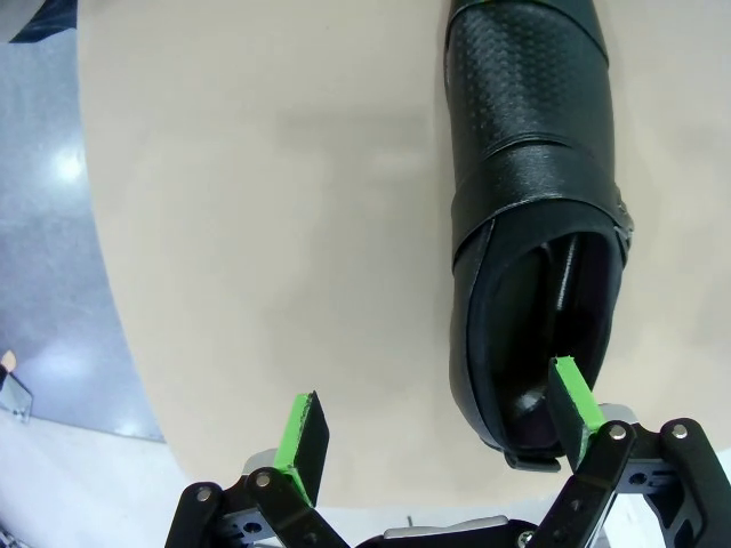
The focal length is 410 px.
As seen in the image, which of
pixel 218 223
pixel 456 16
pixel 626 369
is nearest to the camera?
pixel 456 16

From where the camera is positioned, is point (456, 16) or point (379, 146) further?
point (379, 146)

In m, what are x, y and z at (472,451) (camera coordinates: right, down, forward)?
(0.079, 0.129, 0.289)

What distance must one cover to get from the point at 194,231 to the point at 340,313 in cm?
10.3

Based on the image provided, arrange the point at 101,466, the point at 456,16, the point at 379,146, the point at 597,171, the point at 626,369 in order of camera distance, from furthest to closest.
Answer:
1. the point at 101,466
2. the point at 626,369
3. the point at 379,146
4. the point at 456,16
5. the point at 597,171

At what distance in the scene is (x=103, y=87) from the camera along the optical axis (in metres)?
0.205

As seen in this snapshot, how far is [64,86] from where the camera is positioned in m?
1.012

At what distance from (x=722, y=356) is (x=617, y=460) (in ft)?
0.984

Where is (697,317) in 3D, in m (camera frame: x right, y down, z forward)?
(0.248, 0.028, 0.241)

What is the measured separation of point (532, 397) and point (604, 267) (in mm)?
68

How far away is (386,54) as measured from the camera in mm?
196

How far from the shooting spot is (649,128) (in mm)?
197

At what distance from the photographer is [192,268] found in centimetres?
24.7

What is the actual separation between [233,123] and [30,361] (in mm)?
2034

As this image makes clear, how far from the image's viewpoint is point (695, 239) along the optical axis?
0.720 feet

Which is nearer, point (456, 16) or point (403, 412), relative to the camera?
point (456, 16)

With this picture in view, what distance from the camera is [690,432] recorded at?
0.251 ft

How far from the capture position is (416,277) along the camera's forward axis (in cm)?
24.1

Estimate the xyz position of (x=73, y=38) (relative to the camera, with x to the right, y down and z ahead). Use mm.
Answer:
(-975, -804, 949)

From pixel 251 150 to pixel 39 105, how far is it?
57.87 inches

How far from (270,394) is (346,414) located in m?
0.056

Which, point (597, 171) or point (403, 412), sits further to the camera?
point (403, 412)

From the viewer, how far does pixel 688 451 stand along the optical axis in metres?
0.071
